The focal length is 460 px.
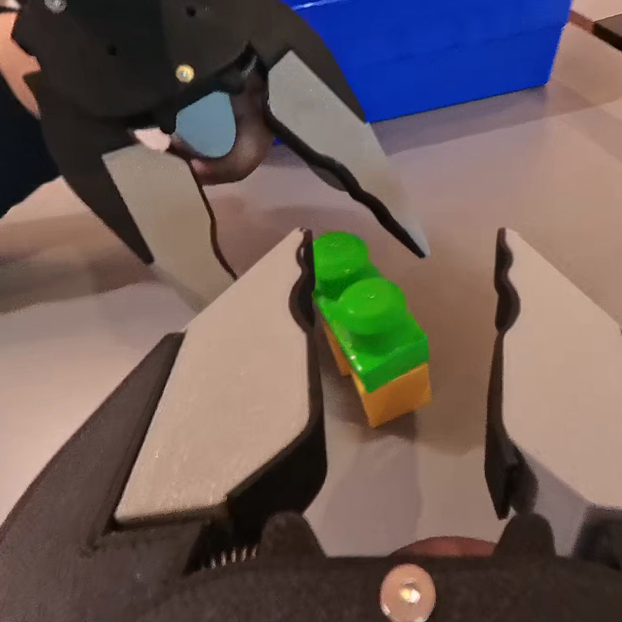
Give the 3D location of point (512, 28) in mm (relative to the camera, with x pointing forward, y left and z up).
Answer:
(309, -152, 215)

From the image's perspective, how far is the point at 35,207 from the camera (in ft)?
1.295

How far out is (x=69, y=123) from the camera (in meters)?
0.175

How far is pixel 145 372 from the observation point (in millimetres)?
91

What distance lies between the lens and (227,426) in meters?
0.078

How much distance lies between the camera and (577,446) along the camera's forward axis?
65 mm

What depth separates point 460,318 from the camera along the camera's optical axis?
248 millimetres

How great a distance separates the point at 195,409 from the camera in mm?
82

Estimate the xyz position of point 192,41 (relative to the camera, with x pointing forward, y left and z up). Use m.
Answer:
(0.173, 0.040, 0.099)

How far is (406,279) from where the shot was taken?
0.895 feet

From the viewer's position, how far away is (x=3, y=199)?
0.303 metres
